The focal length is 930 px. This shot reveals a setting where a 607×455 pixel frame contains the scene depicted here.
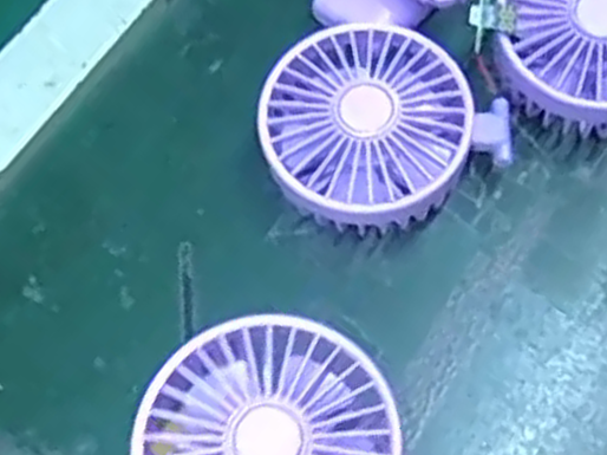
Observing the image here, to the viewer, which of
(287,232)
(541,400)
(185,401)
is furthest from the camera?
(287,232)

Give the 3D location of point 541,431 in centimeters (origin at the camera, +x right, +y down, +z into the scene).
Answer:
(9.5, 8.2, 36.8)

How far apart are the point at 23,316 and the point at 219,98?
12.9cm

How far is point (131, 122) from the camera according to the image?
17.04 inches

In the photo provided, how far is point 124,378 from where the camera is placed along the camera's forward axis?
0.39 m

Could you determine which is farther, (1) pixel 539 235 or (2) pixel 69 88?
(2) pixel 69 88

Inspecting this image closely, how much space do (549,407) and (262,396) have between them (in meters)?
0.13

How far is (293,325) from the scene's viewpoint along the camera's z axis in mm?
327

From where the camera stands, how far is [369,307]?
1.293 feet

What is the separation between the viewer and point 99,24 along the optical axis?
0.45m

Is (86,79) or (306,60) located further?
(86,79)

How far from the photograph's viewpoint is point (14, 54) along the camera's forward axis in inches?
17.51

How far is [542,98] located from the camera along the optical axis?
38.5 cm

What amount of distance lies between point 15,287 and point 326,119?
0.497 ft

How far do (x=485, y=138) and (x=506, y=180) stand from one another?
2.7 cm

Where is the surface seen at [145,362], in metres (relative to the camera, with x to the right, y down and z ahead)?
(-0.065, 0.056, 0.395)

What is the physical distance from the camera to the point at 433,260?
400 millimetres

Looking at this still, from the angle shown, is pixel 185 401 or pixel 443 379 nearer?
pixel 185 401

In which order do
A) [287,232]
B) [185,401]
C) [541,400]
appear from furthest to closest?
[287,232]
[541,400]
[185,401]

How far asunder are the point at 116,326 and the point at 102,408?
34 millimetres

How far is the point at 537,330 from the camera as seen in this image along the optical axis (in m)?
0.38

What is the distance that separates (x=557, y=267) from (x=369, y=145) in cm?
9.8

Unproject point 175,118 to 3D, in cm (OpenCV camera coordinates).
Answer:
(-5.8, -5.0, 43.4)
